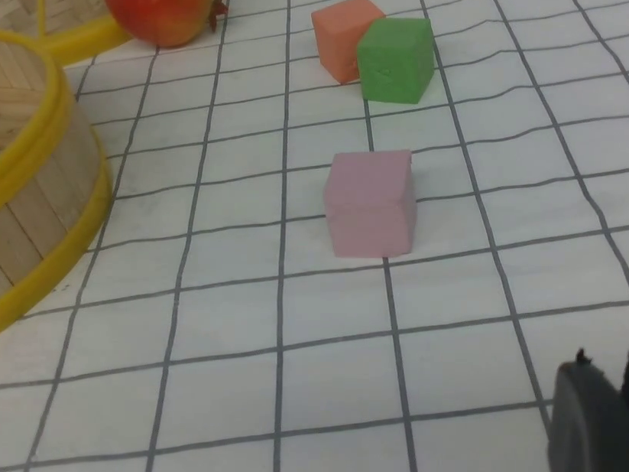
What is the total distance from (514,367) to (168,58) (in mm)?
359

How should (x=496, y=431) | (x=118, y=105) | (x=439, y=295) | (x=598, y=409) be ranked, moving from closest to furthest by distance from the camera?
(x=598, y=409), (x=496, y=431), (x=439, y=295), (x=118, y=105)

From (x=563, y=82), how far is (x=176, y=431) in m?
0.285

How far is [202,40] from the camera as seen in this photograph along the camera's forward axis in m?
0.524

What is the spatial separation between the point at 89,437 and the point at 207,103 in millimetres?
243

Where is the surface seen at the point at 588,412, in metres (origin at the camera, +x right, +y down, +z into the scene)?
(0.037, 0.024, 0.092)

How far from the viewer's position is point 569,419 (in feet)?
0.308

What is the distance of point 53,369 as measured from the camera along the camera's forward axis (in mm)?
316

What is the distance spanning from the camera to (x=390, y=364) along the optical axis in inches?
11.04

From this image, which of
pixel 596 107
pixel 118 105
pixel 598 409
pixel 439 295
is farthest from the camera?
pixel 118 105

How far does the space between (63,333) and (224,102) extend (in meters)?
0.193

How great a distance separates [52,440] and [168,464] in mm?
55

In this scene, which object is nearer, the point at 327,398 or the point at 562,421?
the point at 562,421

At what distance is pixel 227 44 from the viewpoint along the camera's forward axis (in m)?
0.513

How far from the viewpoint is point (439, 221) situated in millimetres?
335

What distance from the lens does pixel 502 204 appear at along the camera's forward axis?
1.100ft

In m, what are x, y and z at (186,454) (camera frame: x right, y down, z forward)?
(-0.050, 0.085, 0.270)

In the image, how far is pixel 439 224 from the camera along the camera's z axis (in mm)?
333

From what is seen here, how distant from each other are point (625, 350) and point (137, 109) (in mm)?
339

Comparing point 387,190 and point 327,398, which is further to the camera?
point 387,190

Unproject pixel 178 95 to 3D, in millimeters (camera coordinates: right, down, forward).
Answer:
(-92, -95, 472)

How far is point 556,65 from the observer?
0.411 meters

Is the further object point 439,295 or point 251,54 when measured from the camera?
point 251,54
